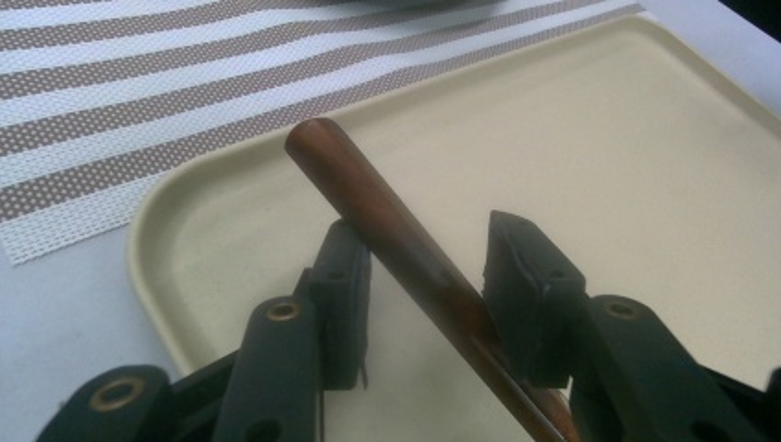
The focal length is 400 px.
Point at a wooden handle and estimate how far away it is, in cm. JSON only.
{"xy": [334, 164], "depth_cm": 8.4}
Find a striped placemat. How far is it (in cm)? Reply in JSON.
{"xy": [144, 81], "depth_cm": 15.2}
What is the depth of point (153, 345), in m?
0.108
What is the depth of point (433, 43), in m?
0.222
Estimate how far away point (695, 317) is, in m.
0.171
